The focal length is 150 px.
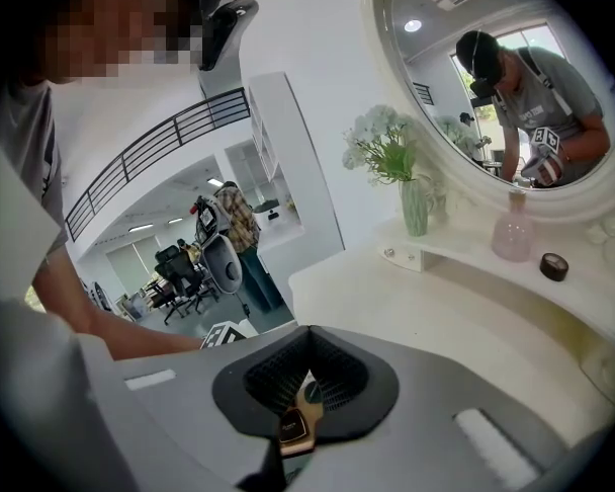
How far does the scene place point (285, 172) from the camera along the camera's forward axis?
891 millimetres

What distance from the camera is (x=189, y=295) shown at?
185.5 centimetres

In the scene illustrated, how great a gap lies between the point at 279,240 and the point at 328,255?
1.191 feet

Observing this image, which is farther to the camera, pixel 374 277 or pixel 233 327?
pixel 374 277

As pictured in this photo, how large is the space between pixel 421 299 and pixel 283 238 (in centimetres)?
93.2

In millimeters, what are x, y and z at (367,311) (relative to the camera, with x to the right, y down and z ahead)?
(125, 136, 290)

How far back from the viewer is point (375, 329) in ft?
0.805

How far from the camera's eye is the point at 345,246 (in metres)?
1.069

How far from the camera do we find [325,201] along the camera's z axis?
98.7cm

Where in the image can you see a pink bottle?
(513, 238)

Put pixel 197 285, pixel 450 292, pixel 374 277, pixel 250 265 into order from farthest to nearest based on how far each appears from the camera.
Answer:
pixel 197 285, pixel 250 265, pixel 374 277, pixel 450 292

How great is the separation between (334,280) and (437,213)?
0.327 m

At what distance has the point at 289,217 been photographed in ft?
5.381

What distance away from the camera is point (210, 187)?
3.775m

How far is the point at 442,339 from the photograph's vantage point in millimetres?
167

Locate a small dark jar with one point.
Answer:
(554, 266)

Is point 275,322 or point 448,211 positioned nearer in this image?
point 448,211

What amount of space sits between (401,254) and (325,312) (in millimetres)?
234

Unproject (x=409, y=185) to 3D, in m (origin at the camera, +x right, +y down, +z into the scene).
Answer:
(0.204, -0.123, 0.262)

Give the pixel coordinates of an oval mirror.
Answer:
[492, 97]
